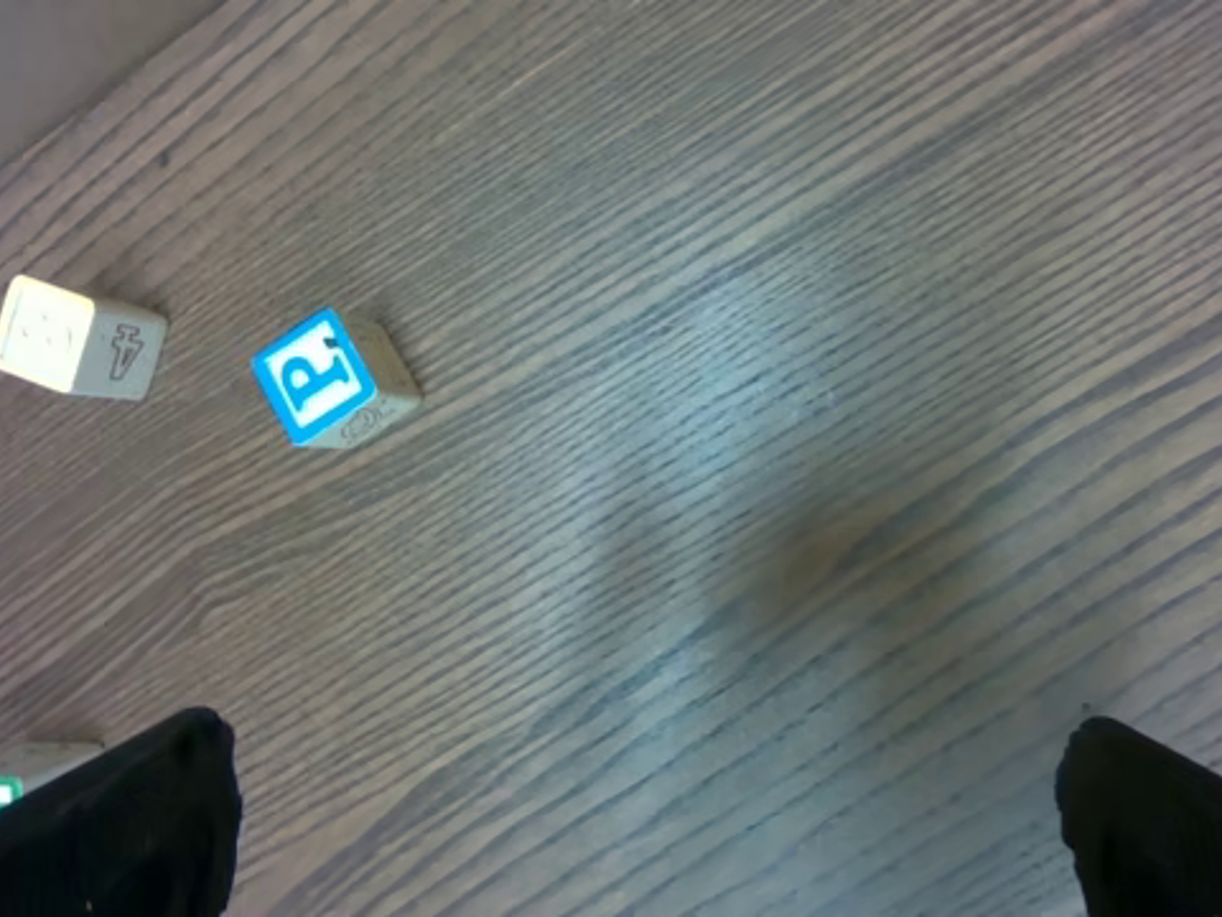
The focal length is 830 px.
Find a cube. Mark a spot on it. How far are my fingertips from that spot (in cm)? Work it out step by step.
Where the fingertips would meet: at (665, 758), depth ~ 9.5 cm
Cube: at (77, 342), depth ~ 24.4 cm
Ahead = object depth - fingertip depth = 24.4 - 9.5 = 14.9 cm
Right of the fingertips ~ -17.6 cm
Down from the fingertips ~ -6.8 cm
Total distance = sqrt(ahead**2 + right**2 + down**2) = sqrt(14.9**2 + (-17.6)**2 + (-6.8)**2) = 24.0 cm
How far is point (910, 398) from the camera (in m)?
0.238
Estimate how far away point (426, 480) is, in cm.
26.0
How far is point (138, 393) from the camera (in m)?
0.271
